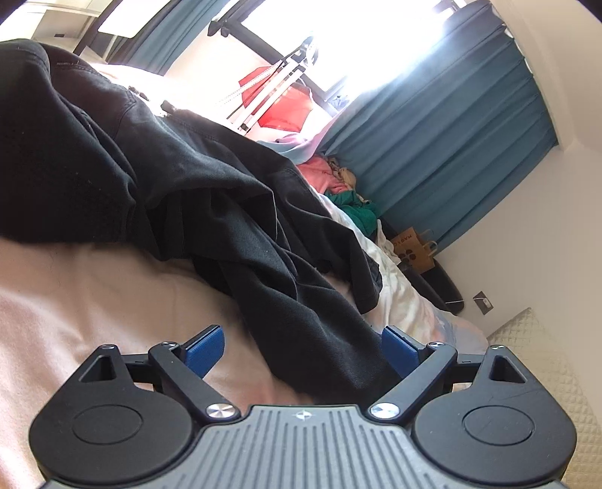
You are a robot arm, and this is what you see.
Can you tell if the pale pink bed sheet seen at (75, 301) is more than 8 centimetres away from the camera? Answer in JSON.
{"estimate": true}
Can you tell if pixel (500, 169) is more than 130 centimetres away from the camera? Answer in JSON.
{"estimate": true}
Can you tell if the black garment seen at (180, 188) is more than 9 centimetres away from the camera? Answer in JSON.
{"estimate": true}
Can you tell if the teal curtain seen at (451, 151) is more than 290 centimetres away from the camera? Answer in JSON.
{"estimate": false}
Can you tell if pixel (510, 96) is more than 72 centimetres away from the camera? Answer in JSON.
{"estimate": true}
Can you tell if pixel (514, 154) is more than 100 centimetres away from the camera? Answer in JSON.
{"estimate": true}
